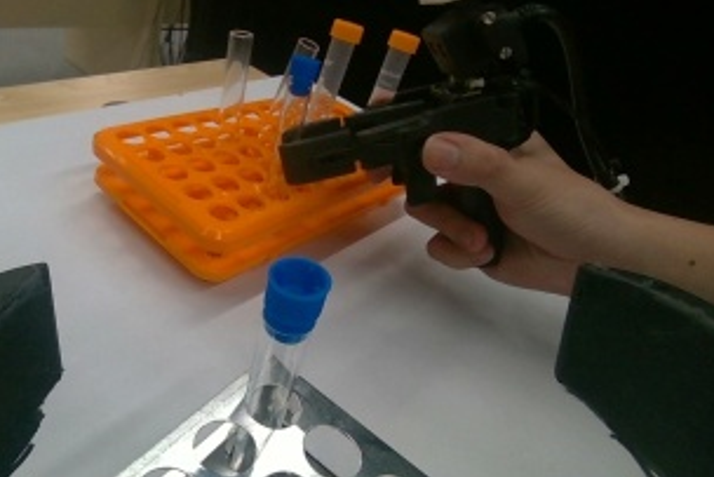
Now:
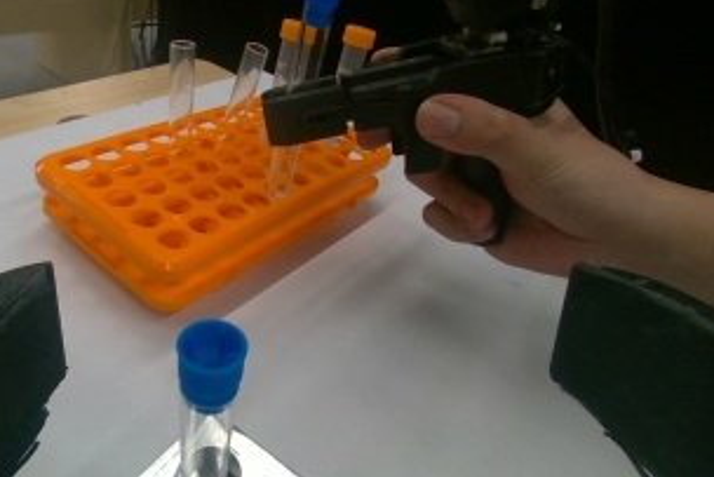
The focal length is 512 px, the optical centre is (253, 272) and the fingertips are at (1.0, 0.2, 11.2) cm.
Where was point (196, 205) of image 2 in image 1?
[242, 184]
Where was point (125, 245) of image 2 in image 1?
[178, 214]
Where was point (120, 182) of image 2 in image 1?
[172, 158]
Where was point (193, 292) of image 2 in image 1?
[236, 266]
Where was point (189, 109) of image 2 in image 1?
[239, 98]
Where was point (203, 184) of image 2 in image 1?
[248, 167]
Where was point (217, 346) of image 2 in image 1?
[301, 281]
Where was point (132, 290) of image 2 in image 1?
[178, 259]
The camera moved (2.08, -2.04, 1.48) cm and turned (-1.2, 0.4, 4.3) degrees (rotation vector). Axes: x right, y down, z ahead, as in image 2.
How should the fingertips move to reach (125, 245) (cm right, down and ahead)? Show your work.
Same point in image 1: (178, 214)
Lens distortion: small
With the camera's turn undone = (178, 214) rotated by (1.2, -0.4, -4.3) degrees = (170, 209)
Shift in x = 170 − 125 = 45 px
Pixels from centre = 170 − 253 = -83 px
Depth = (focal length × move right − pixels from centre × move ahead) / shift = (512 × 2.08 − (-83) × 1.48) / 45 = (1064.96 − (-122.84)) / 45 = 1187.8 / 45 = 26.4 cm
Right of the camera = (x − centre x) × depth / focal length = (125 − 253) × 26.4 / 512 = -6.6 cm
Down from the camera = (y − centre y) × depth / focal length = (245 − 272) × 26.4 / 512 = -1.4 cm
From the fingertips = (right, down, depth) − fingertips = (-6.6, -1.4, 26.4) − (1.0, 0.2, 11.2) = (-7.6, -1.6, 15.2) cm
If I closed now, would that point be between the fingertips? no
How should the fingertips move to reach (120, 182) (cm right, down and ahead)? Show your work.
Same point in image 1: (172, 158)
Lens distortion: small
With the camera's turn undone = (172, 158) rotated by (1.2, -0.4, -4.3) degrees = (159, 153)
Shift in x = 159 − 120 = 39 px
Pixels from centre = 159 − 253 = -94 px
Depth = (focal length × move right − pixels from centre × move ahead) / shift = (512 × 2.08 − (-94) × 1.48) / 39 = (1064.96 − (-139.12)) / 39 = 1204.08 / 39 = 30.9 cm
Right of the camera = (x − centre x) × depth / focal length = (120 − 253) × 30.9 / 512 = -8.0 cm
Down from the camera = (y − centre y) × depth / focal length = (182 − 272) × 30.9 / 512 = -5.4 cm
From the fingertips = (right, down, depth) − fingertips = (-8.0, -5.4, 30.9) − (1.0, 0.2, 11.2) = (-9.0, -5.6, 19.7) cm
If I closed now, would that point be between the fingertips? no
